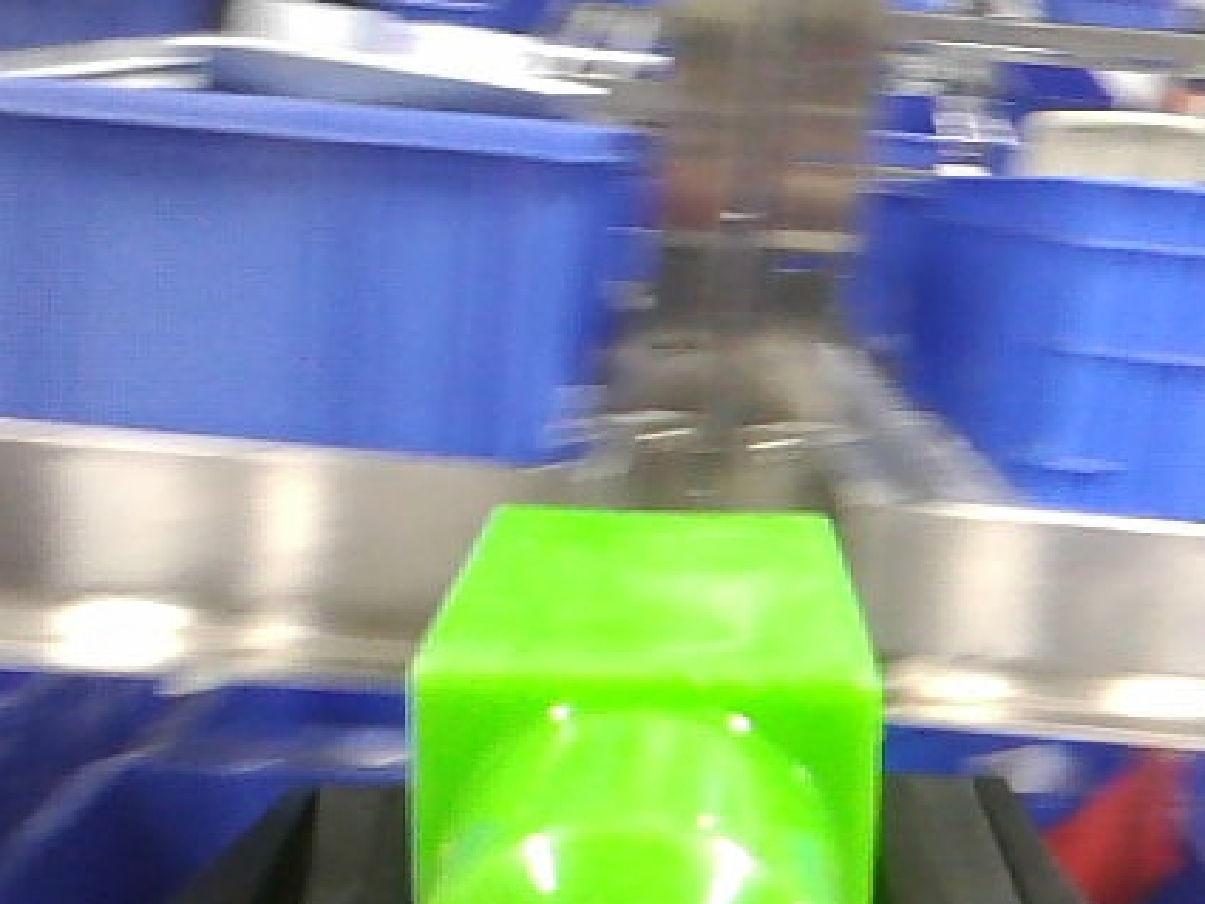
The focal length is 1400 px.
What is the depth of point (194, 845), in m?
1.016
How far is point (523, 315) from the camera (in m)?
0.623
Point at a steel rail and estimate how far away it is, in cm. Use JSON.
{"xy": [174, 539], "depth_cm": 61.2}
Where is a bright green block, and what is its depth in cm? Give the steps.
Pixel: (639, 707)
Edge pixels: (411, 851), (870, 876)
Size in the image = sqrt((870 - 411)^2 + (876 - 851)^2) = 460 px
Physical size: about 3.1 cm
Distance = focal length * physical size / size in the image = 1400 * 3.1 / 460 = 9.4 cm
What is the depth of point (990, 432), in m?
0.719
